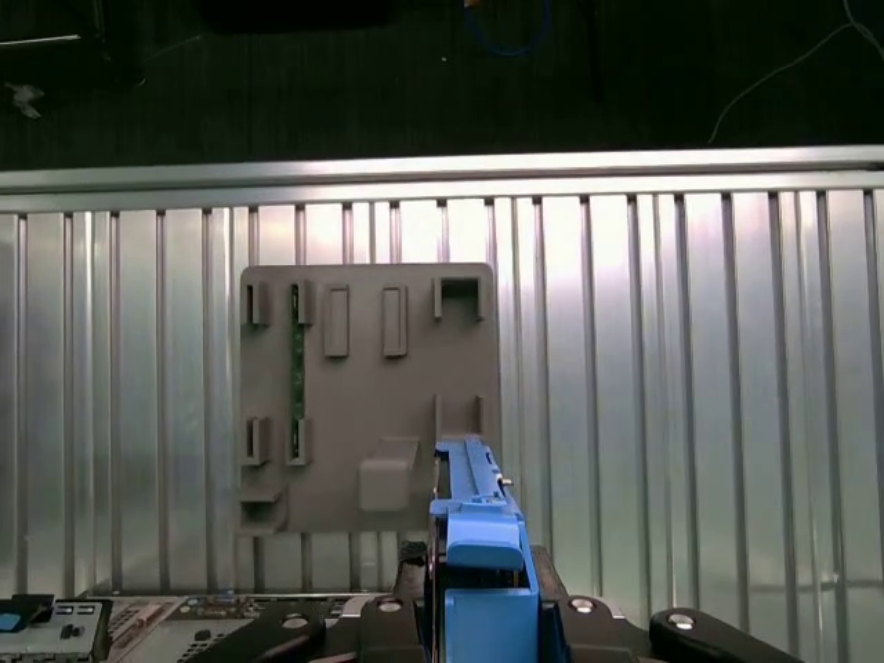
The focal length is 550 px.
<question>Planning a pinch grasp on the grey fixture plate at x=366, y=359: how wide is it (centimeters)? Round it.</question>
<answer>It measures about 21 cm.</answer>
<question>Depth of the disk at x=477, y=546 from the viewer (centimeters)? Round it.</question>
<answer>Approximately 12 cm.</answer>
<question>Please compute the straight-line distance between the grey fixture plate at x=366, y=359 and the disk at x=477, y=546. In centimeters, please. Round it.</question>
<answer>That's roughly 33 cm.</answer>
